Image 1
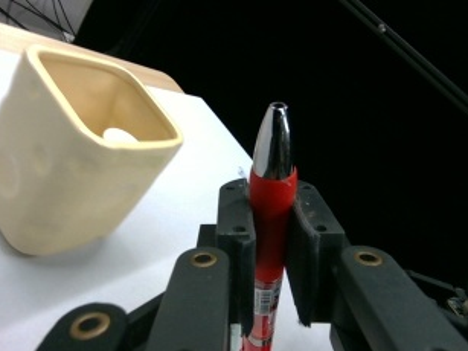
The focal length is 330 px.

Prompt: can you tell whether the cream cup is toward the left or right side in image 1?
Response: left

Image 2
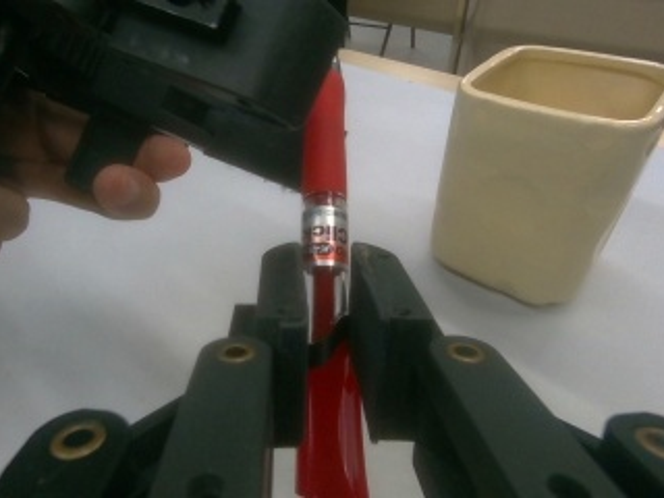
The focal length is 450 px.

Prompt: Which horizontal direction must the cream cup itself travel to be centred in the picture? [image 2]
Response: left

